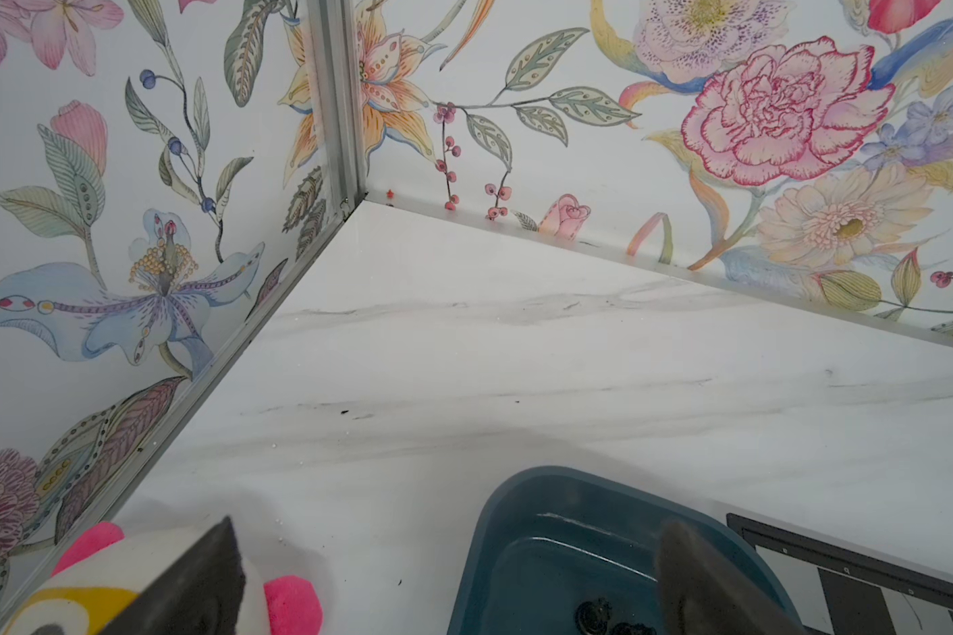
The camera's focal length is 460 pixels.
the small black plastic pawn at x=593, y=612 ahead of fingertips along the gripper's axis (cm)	9
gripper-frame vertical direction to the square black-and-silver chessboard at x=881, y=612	down
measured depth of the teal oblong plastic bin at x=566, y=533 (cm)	29
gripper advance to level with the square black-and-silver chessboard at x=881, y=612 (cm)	10
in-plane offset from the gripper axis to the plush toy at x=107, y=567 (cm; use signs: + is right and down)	-16, +12
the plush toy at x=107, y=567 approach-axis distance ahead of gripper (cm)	8
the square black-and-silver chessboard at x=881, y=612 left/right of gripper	right
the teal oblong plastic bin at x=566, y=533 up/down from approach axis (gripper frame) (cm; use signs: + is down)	+18
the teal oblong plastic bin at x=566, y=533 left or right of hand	right
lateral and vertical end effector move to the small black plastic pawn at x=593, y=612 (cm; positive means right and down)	+8, +18
